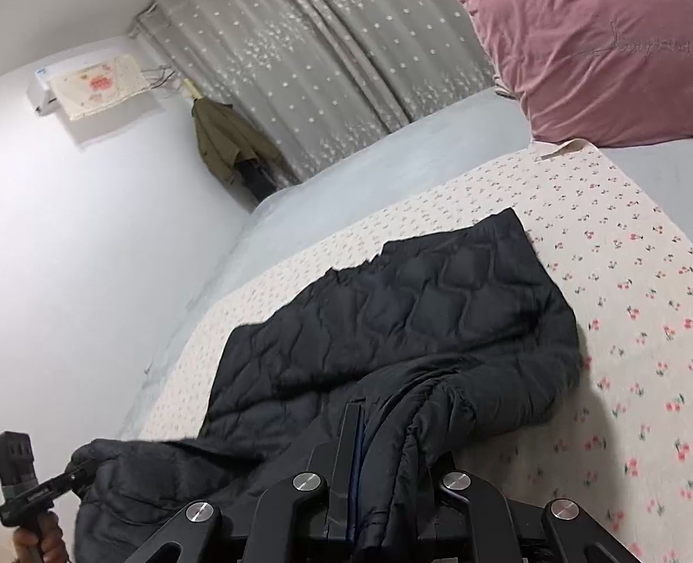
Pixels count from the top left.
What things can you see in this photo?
There is a dark quilted jacket, a pink pillow, a patterned sheet, grey curtains, an olive garment hanging up, a cloth over a white wall unit, and parts of black grippers, one with a hand near it.

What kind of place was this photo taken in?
It looks like a bedroom, with a bed beside a white wall and grey curtains.

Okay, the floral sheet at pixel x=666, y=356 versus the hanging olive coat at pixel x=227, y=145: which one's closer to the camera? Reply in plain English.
Between the floral sheet at pixel x=666, y=356 and the hanging olive coat at pixel x=227, y=145, the lens is nearest to the floral sheet.

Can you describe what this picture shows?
A black gripper in the foreground holds part of a dark quilted jacket that is spread over a bed, while another gripper at the left holds a different part of it.

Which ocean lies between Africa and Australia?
The Indian Ocean lies between Africa and Australia.

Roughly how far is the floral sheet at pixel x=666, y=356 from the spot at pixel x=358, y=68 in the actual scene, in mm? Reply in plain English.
From the floral sheet at pixel x=666, y=356 to the spot at pixel x=358, y=68 it is 2540 mm.

